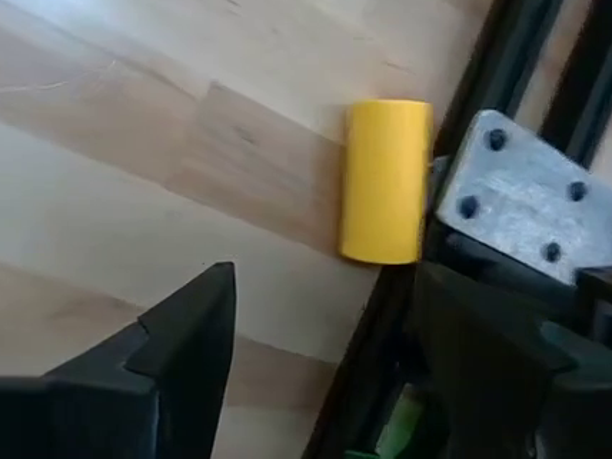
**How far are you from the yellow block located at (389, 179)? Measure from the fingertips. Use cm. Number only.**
7.6

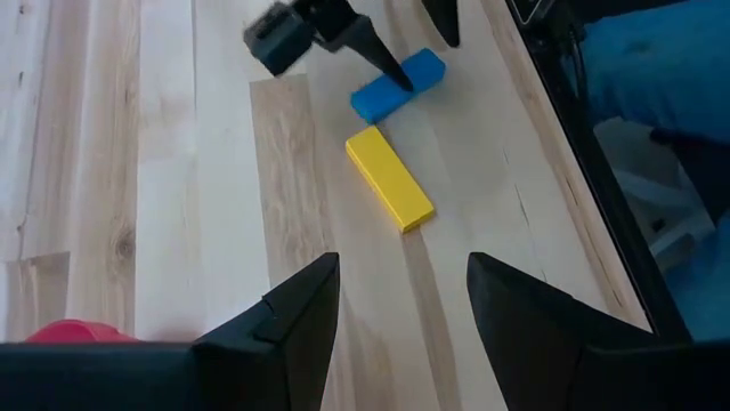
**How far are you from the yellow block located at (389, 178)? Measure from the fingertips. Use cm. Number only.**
14.4

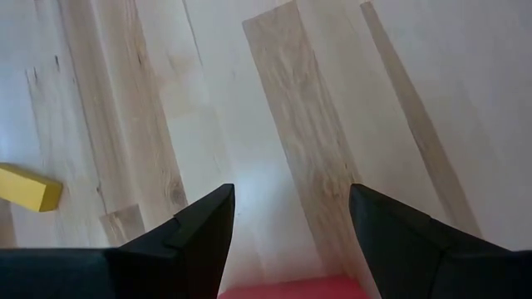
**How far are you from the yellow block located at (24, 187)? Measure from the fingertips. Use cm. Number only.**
25.4

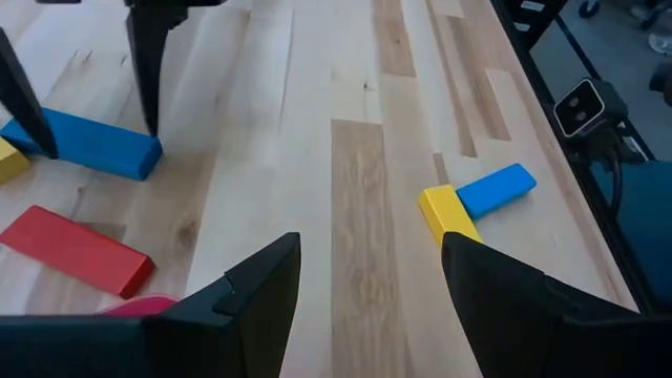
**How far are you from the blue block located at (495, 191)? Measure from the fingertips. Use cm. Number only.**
19.4

